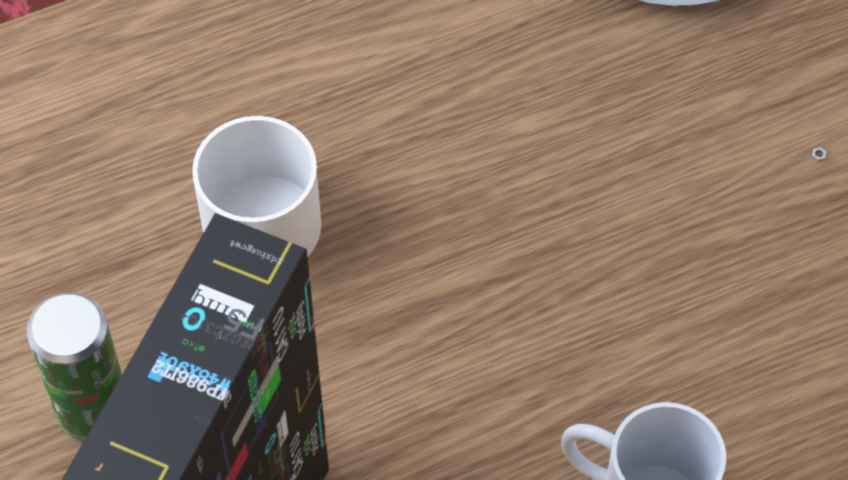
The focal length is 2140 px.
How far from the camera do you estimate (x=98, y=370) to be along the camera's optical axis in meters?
1.433

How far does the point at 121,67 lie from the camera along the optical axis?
66.08 inches

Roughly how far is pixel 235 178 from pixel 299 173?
52mm

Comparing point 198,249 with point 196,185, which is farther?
point 196,185

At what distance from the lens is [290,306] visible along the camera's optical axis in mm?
1246

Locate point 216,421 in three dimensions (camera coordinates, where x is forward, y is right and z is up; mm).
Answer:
(1186, -115, -101)

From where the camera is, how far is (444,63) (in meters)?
1.680

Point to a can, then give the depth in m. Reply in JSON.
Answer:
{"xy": [74, 359], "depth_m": 1.406}

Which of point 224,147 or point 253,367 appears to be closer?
point 253,367

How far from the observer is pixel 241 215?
160.7 cm

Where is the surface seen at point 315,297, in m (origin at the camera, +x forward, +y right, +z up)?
(1.577, -0.080, -0.042)

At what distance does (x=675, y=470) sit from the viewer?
150.4 cm

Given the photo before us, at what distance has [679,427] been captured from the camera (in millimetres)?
1445

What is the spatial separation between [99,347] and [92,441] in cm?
24.6

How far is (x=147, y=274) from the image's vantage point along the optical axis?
1.587m

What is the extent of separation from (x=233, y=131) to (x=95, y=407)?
232 millimetres

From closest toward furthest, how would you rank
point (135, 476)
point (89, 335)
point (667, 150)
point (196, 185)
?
point (135, 476)
point (89, 335)
point (196, 185)
point (667, 150)

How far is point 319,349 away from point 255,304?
0.345 meters
